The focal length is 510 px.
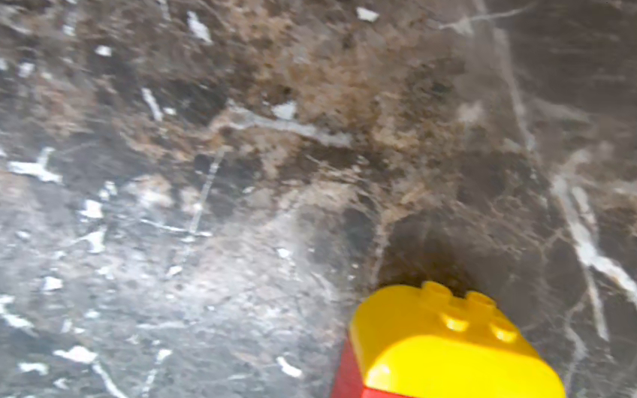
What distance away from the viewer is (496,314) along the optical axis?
0.18m

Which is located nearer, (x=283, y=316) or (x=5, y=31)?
(x=5, y=31)

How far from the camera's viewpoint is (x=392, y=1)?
0.16m

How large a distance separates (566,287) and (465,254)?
0.04 metres

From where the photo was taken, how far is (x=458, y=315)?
0.16 meters

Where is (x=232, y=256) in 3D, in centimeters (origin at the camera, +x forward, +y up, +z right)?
(17.3, -1.8, -2.9)

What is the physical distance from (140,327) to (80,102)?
0.243ft

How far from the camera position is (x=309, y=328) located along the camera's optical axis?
0.18 meters

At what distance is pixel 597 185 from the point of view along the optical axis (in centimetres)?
17.9

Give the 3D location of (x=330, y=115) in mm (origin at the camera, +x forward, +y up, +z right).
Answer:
(164, 26, 4)

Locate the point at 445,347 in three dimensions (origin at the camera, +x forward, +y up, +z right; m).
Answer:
(0.154, -0.040, 0.037)

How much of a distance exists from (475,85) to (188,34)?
3.69 inches

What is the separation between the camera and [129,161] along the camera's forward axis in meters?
0.16

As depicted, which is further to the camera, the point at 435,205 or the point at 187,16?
the point at 435,205

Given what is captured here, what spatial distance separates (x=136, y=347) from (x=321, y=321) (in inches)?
2.57

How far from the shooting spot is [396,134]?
0.17 metres

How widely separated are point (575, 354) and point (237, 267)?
0.13 meters

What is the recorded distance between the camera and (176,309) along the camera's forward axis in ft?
0.58

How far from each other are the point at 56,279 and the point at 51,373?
0.03 m

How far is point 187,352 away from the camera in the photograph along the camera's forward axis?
18.1 centimetres
